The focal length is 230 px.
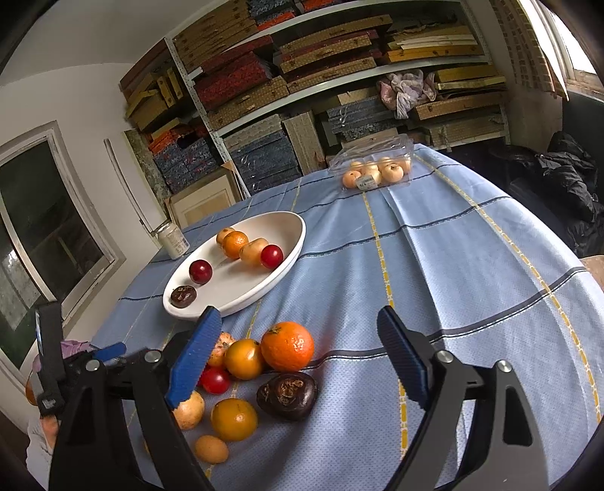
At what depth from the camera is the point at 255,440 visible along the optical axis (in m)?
0.14

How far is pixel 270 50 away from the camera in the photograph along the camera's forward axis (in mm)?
1032

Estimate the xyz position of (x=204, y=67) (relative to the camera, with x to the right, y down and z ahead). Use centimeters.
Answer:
(-53.2, -102.3, 92.7)

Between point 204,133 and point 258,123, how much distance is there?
1.522ft

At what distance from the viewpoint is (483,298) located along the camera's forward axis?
0.504 feet

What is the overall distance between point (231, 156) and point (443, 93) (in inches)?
53.28

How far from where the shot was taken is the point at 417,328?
0.553 ft

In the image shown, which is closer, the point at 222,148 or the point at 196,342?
the point at 196,342

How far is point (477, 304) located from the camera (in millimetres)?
153

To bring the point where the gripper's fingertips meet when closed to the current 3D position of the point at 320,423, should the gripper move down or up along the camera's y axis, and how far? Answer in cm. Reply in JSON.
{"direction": "down", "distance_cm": 8.8}

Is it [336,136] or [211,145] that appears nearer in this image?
[336,136]

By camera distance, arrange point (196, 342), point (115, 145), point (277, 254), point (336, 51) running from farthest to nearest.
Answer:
1. point (115, 145)
2. point (336, 51)
3. point (277, 254)
4. point (196, 342)

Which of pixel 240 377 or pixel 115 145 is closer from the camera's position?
pixel 240 377

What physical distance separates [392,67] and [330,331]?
1382mm

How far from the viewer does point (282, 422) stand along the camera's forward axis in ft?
0.48

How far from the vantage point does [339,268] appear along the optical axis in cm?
27.6

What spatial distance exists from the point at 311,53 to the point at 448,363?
1397 mm

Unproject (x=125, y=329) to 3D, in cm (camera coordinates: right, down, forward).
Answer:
(-35.9, 16.7, 36.1)

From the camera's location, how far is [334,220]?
0.38m

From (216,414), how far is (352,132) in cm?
135.3

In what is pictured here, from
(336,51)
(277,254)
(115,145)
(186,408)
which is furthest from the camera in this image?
(115,145)

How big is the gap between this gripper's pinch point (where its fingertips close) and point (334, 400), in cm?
8.1

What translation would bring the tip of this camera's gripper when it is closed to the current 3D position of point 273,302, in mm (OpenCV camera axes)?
(-30, 28, 142)

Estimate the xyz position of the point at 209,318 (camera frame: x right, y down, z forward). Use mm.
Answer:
(-42, 33, 101)

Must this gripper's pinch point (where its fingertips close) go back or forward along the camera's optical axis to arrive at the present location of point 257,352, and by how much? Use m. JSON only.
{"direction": "forward", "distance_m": 0.060}

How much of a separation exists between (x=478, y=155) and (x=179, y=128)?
6.830ft

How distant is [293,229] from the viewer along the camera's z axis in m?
0.36
